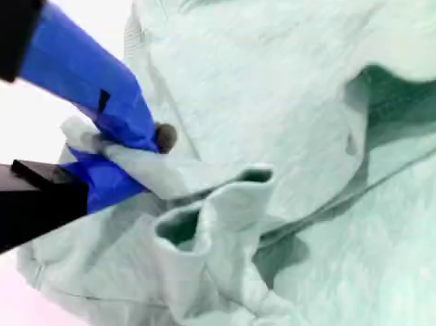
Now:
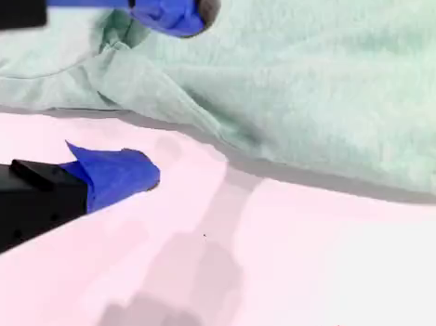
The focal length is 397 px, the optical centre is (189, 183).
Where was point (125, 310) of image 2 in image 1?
out of view
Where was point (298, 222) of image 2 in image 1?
out of view
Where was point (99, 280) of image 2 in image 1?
out of view
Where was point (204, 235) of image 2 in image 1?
out of view
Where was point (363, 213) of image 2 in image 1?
out of view
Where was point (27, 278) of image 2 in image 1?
out of view
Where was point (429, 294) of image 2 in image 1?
out of view
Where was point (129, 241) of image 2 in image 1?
out of view
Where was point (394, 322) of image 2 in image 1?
out of view
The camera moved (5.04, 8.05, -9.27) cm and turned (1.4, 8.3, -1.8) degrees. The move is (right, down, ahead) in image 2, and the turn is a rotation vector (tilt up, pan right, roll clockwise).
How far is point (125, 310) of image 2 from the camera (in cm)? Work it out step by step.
Same point in image 1: out of view, so can't triangulate
Depth by eye ≈ 15.0 cm
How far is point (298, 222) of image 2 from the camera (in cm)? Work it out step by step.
Same point in image 1: out of view, so can't triangulate
Depth by eye ≈ 13.0 cm
